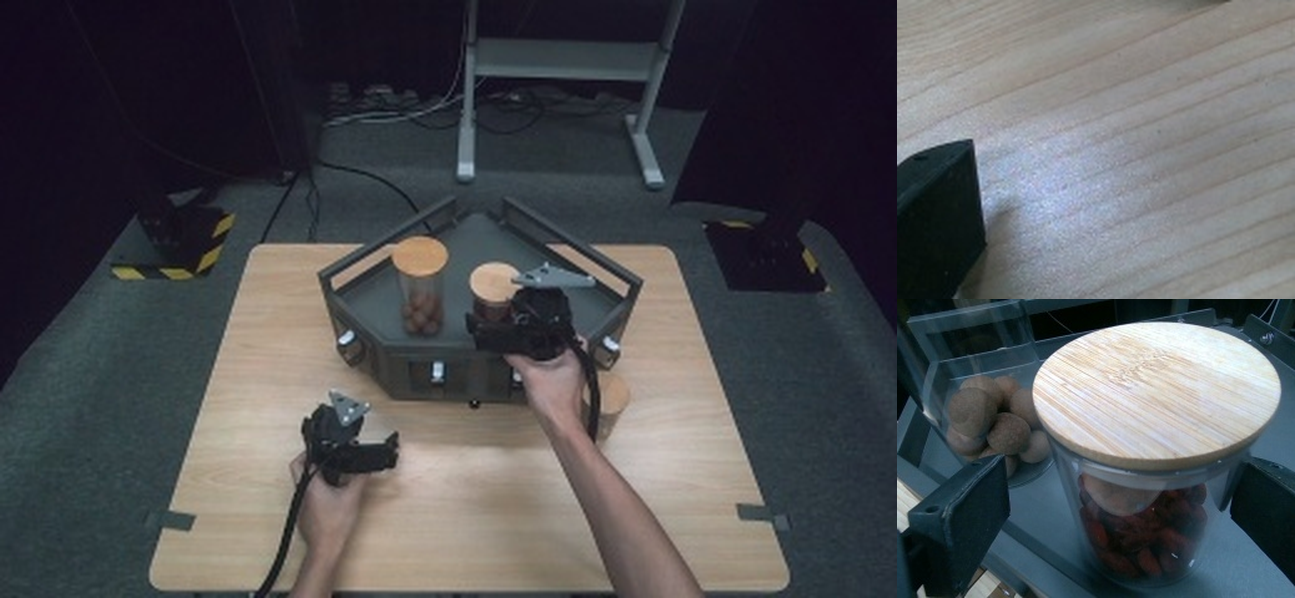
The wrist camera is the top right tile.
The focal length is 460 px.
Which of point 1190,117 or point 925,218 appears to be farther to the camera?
point 1190,117

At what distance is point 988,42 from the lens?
0.124 m

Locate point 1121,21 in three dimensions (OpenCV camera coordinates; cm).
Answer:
(0.7, -3.5, 12.6)

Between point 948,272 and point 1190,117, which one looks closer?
point 948,272

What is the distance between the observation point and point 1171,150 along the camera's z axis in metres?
0.113

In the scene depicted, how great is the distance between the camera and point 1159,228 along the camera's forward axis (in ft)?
0.350

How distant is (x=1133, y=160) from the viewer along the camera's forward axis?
11.3 centimetres

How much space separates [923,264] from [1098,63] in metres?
0.069

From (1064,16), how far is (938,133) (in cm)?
4.6

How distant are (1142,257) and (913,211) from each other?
5.3cm

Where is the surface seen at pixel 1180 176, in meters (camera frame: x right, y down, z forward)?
(0.021, 0.006, 0.111)

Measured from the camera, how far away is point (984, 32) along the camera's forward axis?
125 millimetres

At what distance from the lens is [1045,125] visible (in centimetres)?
11.6

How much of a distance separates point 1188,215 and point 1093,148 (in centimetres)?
2.8

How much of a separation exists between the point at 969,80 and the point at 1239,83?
7.1cm

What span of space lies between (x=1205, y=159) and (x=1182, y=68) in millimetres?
26

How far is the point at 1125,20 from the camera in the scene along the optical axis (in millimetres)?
126

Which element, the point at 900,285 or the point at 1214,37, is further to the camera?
the point at 1214,37

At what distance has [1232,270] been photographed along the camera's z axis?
0.339 feet

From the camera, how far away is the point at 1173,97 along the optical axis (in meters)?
0.118

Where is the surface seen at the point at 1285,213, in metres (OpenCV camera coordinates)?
(0.046, 0.016, 0.108)
